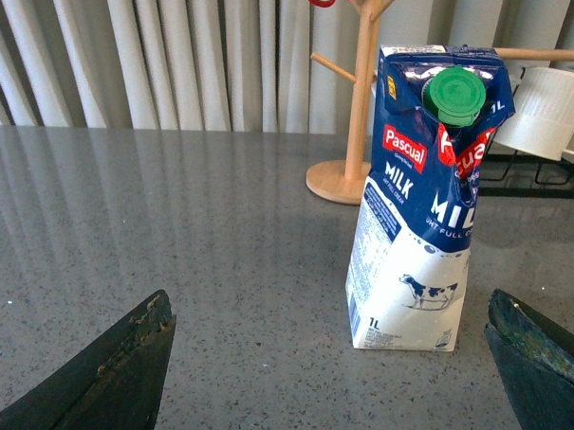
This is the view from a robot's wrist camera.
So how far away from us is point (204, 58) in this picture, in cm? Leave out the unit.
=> 65.5
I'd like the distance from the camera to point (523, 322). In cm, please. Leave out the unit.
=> 8.4
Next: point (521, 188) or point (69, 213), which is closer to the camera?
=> point (69, 213)
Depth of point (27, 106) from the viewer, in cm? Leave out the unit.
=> 71.9
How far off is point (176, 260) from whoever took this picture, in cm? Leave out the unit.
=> 36.6
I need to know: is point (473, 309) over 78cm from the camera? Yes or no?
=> No.
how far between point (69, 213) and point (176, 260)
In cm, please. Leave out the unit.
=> 17.3
